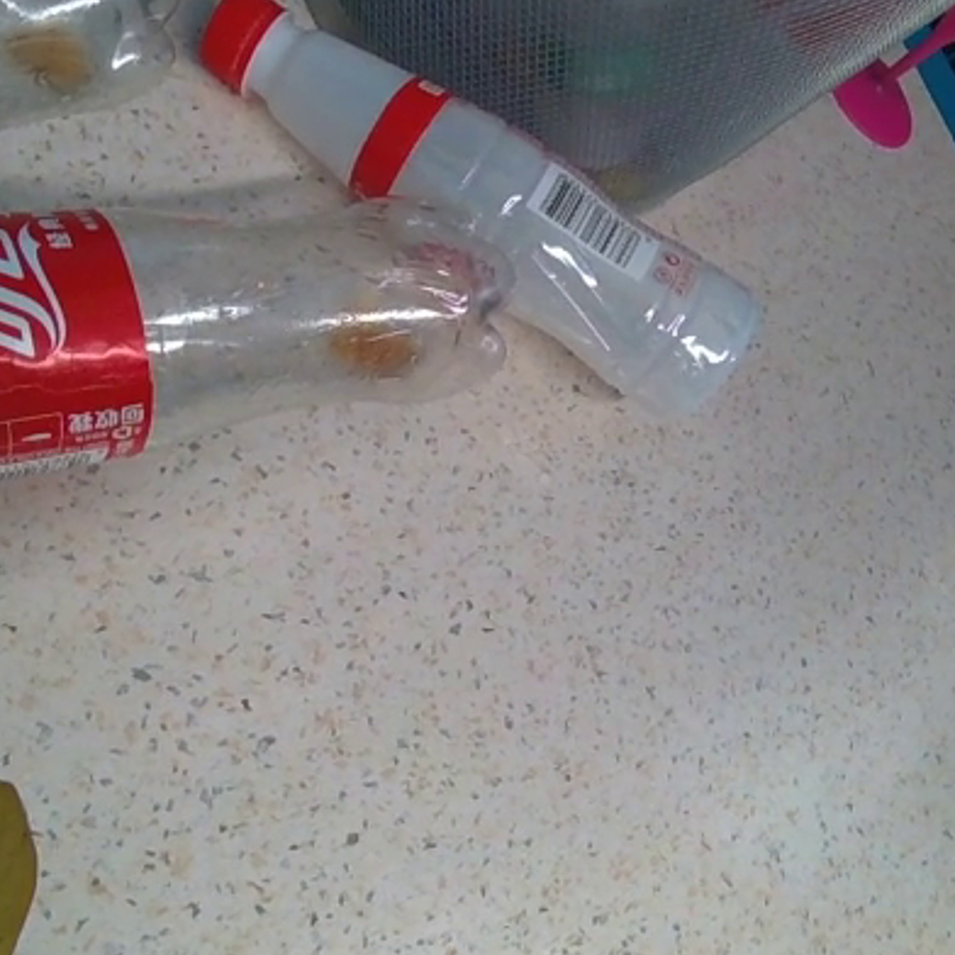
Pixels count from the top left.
Q: Suppose a half-photo thumbnail must include the milky white bottle near (627, 298). Which half, left or right, should it show?
A: right
Q: To centre the milky white bottle near (627, 298) in a zoomed-in view, which direction should the image itself be dragged, right or left?
A: left
